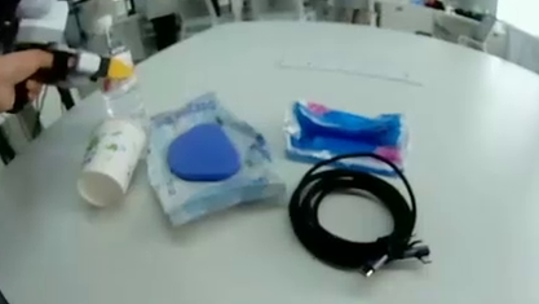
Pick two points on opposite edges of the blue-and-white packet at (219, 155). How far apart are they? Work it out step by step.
True size ≈ 13.3 cm
Opposite edges: (151, 186), (263, 137)
Size in the image = sqrt((263 - 151)^2 + (186 - 137)^2) = 122 px
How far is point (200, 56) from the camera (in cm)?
63.9
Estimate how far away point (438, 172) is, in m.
0.256
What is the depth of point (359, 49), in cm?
59.5
